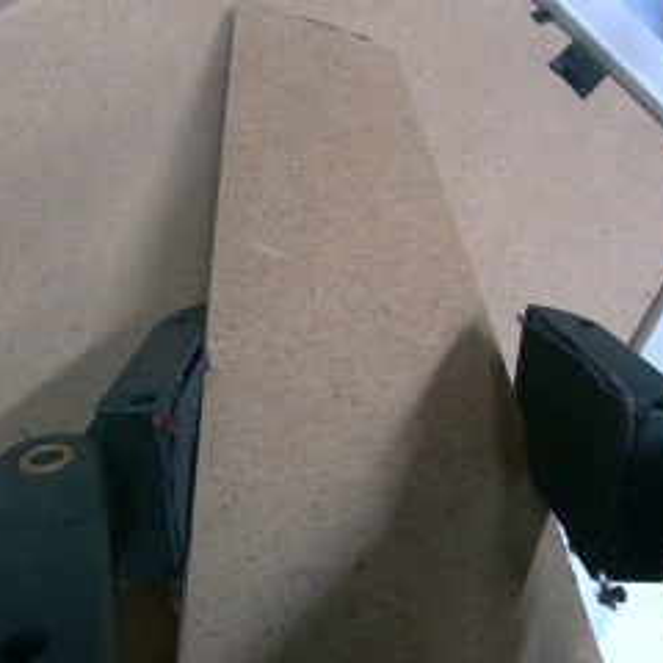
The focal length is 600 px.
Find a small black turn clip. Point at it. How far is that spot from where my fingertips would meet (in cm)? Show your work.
Where the fingertips would meet: pixel (368, 371), depth ≈ 11.4 cm
Small black turn clip: pixel (573, 67), depth ≈ 19.2 cm
Forward = object depth - fingertip depth = 19.2 - 11.4 = 7.8 cm
Right of the fingertips ≈ 7.3 cm
Down from the fingertips ≈ -9.3 cm
Straight-line distance = √(forward² + right² + down²) = √(7.8² + 7.3² + (-9.3)²) = 14.2 cm
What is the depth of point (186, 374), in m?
0.083
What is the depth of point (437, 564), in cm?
7.8
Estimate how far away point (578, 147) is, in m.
0.182
